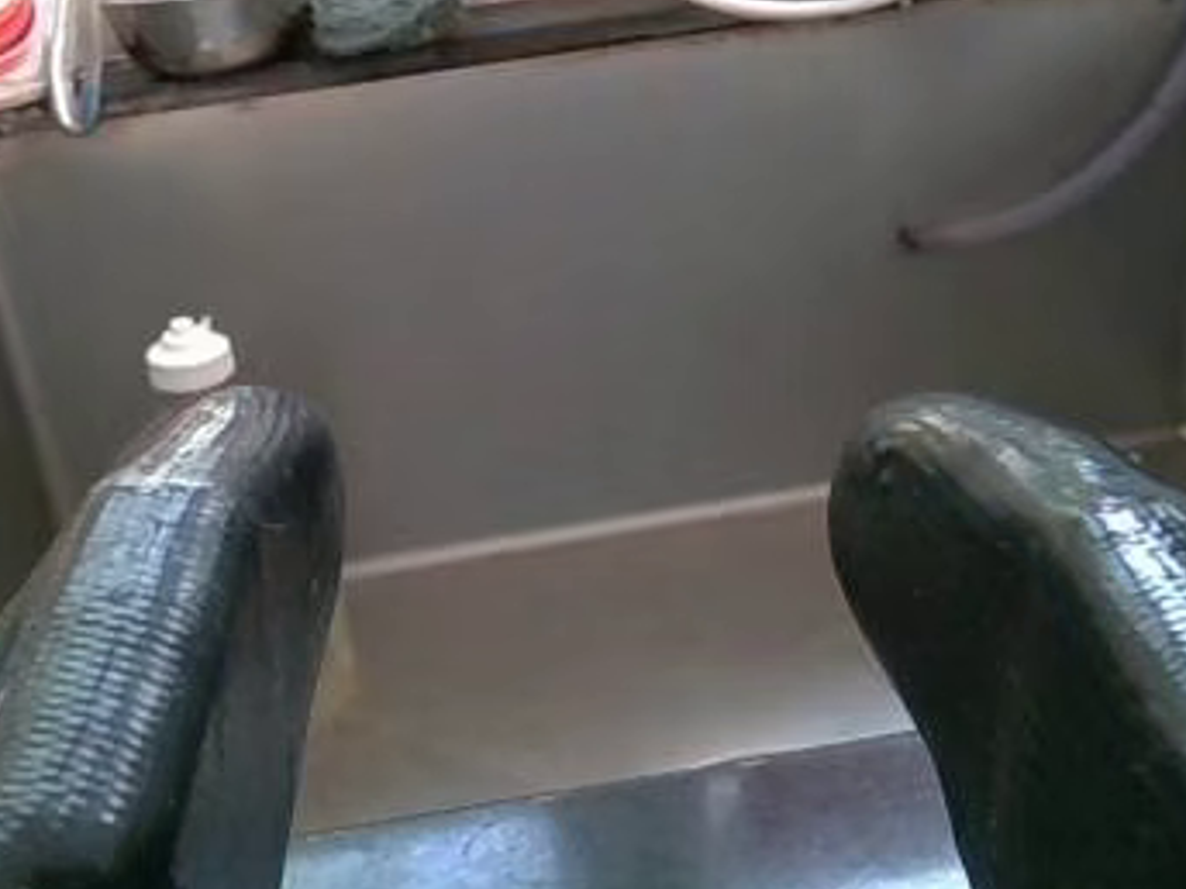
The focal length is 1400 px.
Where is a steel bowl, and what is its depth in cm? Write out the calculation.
Pixel: (218, 15)
Edges: (114, 31), (309, 5)
Apparent span = sqrt((309 - 114)^2 + (31 - 5)^2) = 197 px
Real span ≈ 7.3 cm
Distance from the camera = focal length * real span / apparent span = 1400 * 7.3 / 197 = 51.9 cm
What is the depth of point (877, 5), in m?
0.53
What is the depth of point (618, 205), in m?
0.56
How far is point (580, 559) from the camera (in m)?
0.60
